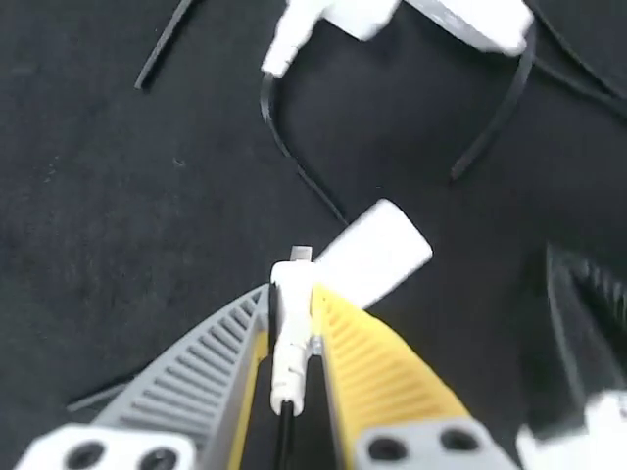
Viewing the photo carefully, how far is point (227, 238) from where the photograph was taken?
0.216 meters

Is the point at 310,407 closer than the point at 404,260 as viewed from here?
No

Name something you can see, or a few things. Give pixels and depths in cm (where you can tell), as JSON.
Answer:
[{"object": "smooth white rounded-rectangular outlet block", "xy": [377, 257], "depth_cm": 20.6}, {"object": "matte black cloth table", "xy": [117, 196], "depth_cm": 20.5}, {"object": "slim white moulded-plastic plug", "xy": [291, 339], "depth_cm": 12.6}, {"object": "thin black cable", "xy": [285, 435]}]

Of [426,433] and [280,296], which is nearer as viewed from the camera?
[426,433]

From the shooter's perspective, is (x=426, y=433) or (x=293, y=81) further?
(x=293, y=81)

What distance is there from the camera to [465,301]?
0.244 m

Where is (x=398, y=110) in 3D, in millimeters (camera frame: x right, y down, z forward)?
(48, -60, 224)

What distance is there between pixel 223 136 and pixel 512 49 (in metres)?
0.142

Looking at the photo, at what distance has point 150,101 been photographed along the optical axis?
203mm

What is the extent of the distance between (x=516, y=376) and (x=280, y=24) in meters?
0.228

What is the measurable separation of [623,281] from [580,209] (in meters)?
0.055

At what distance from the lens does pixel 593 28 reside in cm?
23.9

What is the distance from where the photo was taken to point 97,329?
21.0cm

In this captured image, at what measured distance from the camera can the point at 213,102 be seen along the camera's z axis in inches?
8.17

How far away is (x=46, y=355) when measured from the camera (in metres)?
0.207

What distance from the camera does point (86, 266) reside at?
0.206 m

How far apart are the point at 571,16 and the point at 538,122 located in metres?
0.059

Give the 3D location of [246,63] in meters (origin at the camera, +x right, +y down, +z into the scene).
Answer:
(-0.026, -0.078, 0.208)
